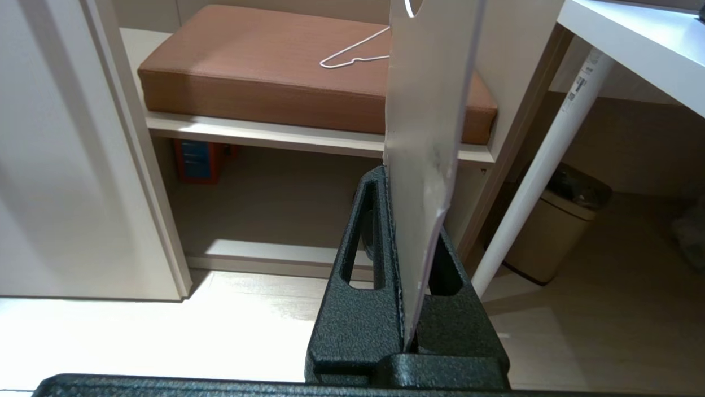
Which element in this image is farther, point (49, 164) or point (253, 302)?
point (253, 302)

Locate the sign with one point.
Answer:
(428,109)

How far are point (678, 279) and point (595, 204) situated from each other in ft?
1.822

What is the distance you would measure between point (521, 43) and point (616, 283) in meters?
0.831

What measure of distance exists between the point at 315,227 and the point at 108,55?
0.637 m

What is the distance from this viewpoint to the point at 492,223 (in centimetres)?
102.9

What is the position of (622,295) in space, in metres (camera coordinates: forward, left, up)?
(1.029, -0.778, -0.280)

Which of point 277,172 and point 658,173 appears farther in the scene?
point 658,173

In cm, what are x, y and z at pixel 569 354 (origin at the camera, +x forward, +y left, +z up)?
(88.3, -53.6, -38.5)

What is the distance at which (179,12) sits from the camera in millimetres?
1013

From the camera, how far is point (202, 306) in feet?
2.872

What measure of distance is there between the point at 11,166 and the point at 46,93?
0.591 ft

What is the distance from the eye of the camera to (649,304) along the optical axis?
40.17 inches

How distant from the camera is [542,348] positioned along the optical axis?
0.888 metres

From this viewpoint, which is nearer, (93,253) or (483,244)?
(93,253)

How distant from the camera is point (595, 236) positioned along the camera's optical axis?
1.191 meters

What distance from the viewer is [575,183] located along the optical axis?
88.8cm

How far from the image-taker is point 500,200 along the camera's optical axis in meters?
0.980
